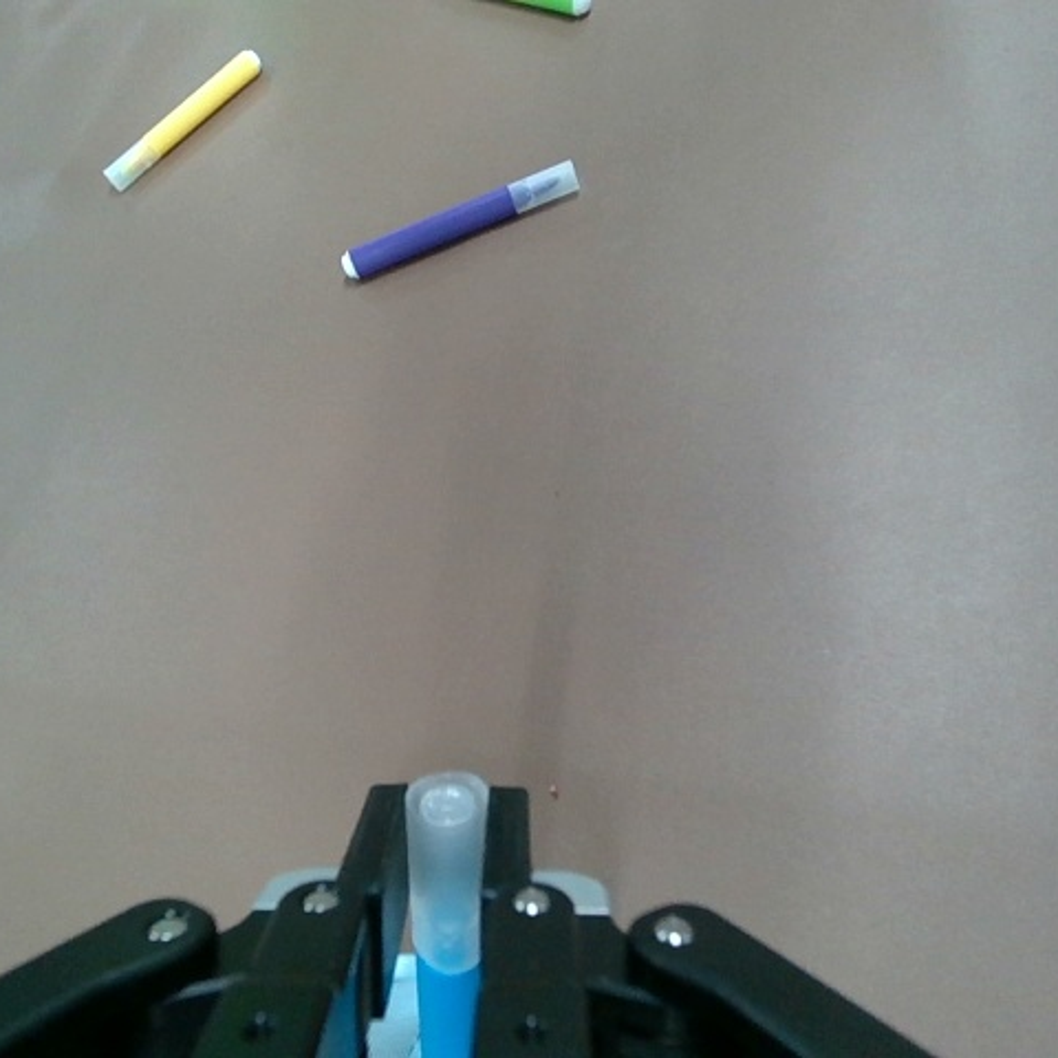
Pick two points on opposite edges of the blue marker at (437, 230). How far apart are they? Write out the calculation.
Physical size ~ 12.9 cm
Edge pixels: (345, 269), (573, 174)
Apparent size = sqrt((573 - 345)**2 + (269 - 174)**2) = 247 px
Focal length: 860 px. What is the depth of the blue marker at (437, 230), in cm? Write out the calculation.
Distance = focal length * physical size / apparent size = 860 * 12.9 / 247 = 44.9 cm
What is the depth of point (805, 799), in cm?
28.6
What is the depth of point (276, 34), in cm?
59.9
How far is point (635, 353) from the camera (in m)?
0.387
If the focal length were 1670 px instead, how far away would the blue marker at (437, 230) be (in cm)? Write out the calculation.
Distance = focal length * physical size / apparent size = 1670 * 12.9 / 247 = 87.2 cm
